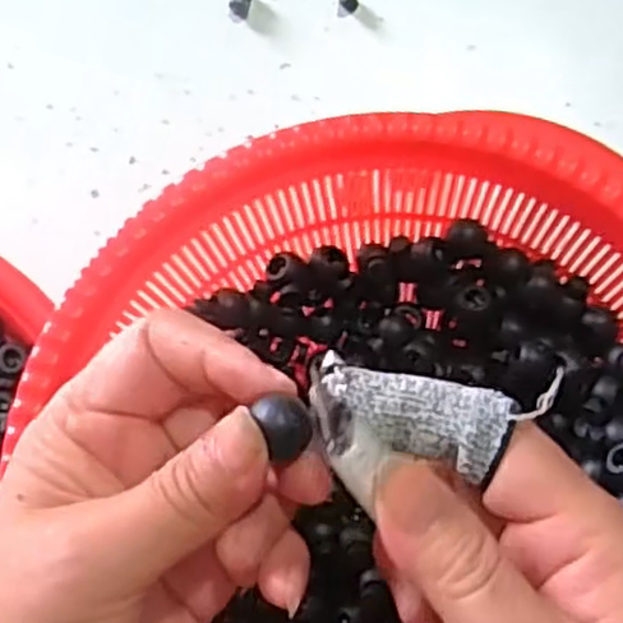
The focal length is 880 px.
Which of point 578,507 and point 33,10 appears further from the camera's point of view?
point 33,10

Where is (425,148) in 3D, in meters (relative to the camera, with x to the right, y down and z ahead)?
(0.037, -0.053, 0.287)

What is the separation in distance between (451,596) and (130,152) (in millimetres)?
261

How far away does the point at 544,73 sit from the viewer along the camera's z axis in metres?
0.383

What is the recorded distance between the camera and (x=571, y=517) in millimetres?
194

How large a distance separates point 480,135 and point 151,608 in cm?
17.4

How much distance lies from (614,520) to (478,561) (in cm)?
3.4

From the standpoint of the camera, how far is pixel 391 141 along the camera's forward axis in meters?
0.287

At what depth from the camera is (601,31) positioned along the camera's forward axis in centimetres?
38.3

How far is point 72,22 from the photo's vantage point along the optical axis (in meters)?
0.396

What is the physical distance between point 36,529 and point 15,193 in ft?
0.693

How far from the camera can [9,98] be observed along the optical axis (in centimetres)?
38.9

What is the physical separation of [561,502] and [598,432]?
0.107m

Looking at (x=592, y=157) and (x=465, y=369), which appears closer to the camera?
(x=592, y=157)

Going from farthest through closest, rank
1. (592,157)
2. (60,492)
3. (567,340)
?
(567,340) → (592,157) → (60,492)

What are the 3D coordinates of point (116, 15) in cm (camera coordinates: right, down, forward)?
(-8.5, -12.9, 39.5)

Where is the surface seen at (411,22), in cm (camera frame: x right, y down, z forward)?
(4.4, -12.7, 38.9)

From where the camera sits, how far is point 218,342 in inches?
8.49

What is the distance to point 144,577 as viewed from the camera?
0.202 m

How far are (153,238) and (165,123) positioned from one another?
0.116m

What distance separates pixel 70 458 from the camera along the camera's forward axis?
0.220m

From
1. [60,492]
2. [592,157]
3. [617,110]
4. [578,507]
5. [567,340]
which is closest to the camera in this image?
[578,507]
